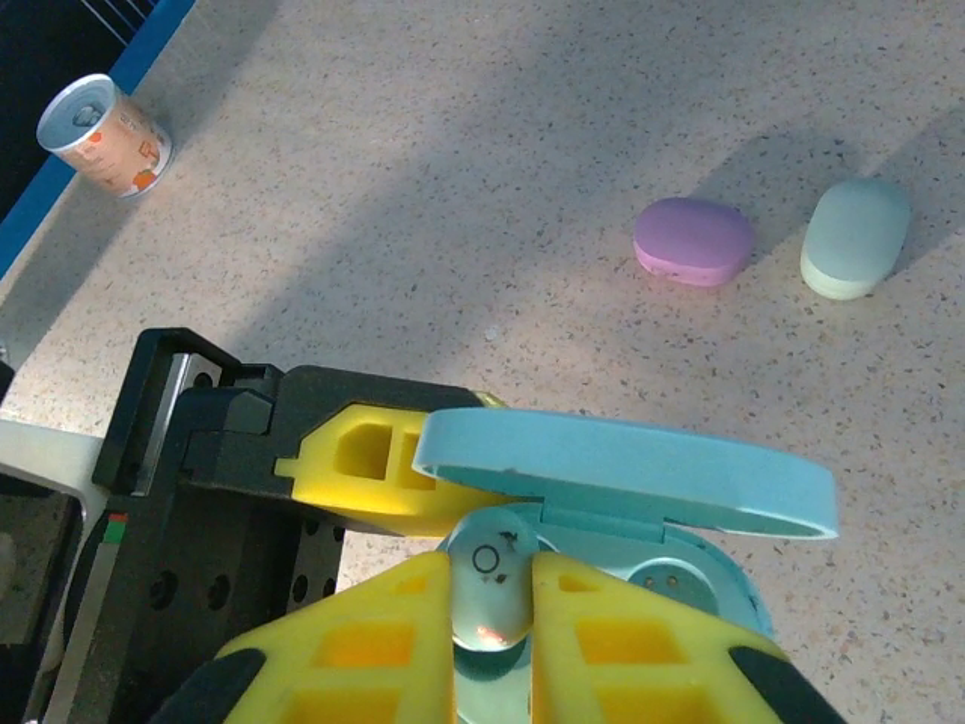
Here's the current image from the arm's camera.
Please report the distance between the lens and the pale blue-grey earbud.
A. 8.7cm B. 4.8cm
A
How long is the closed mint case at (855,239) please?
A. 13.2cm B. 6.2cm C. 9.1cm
B
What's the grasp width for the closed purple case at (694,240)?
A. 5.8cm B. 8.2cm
A
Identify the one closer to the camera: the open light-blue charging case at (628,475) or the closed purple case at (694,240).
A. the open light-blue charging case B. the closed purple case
A
